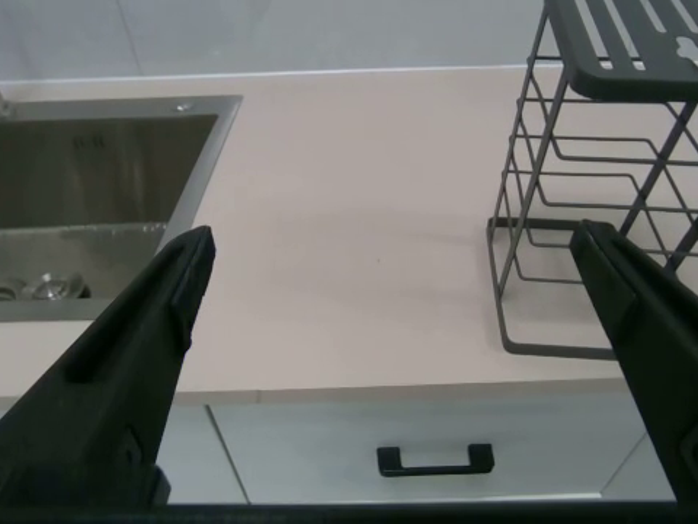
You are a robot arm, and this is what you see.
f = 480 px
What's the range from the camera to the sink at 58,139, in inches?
26.6 in

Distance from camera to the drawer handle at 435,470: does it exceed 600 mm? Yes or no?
No

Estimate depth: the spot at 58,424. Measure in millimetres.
69 mm

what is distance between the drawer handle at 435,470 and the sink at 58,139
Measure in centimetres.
65.9 cm

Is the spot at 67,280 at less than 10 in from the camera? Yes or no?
No

